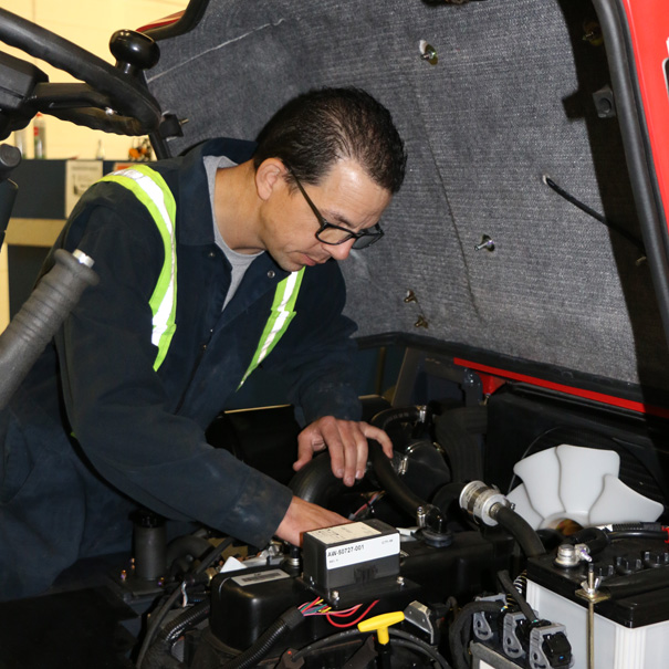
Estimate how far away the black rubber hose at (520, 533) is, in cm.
104.5
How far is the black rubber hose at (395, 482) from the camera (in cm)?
132.6
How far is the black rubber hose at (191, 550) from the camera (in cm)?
144.2
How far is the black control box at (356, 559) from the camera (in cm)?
100.5
